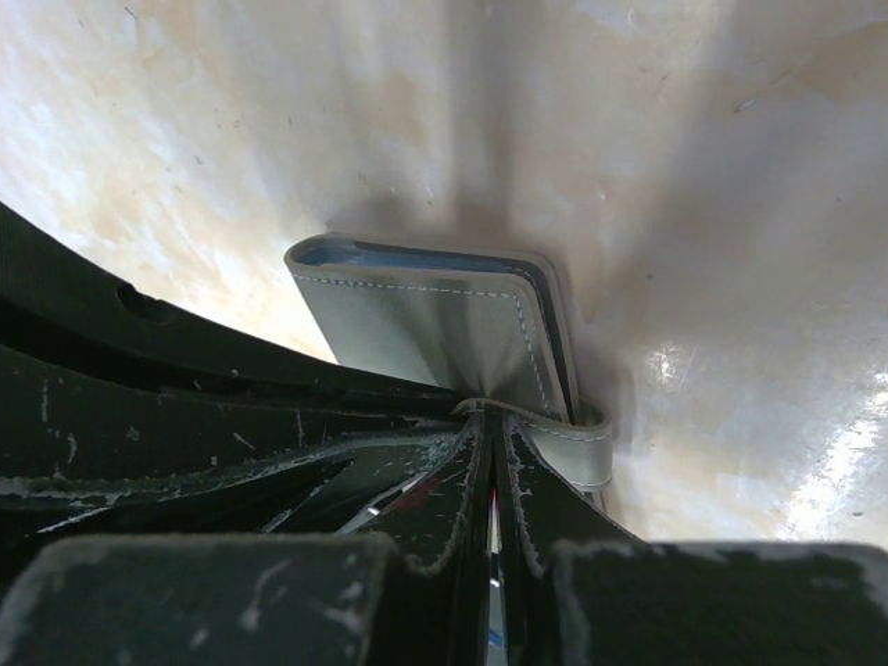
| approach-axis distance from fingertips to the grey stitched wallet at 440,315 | 12 mm. |
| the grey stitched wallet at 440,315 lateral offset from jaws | Left by 13 mm. |
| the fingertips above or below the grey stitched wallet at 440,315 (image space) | Below. |
